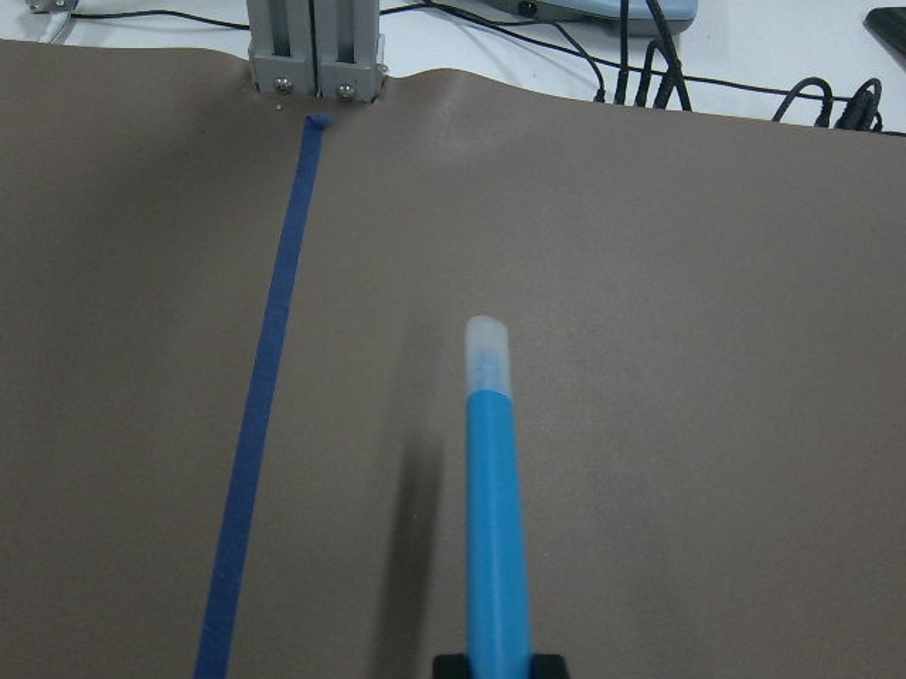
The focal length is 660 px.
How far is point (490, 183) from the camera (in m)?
0.344
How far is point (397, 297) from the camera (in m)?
0.298
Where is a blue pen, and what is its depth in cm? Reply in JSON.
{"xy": [499, 586], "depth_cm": 15.4}
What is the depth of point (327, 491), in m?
0.247
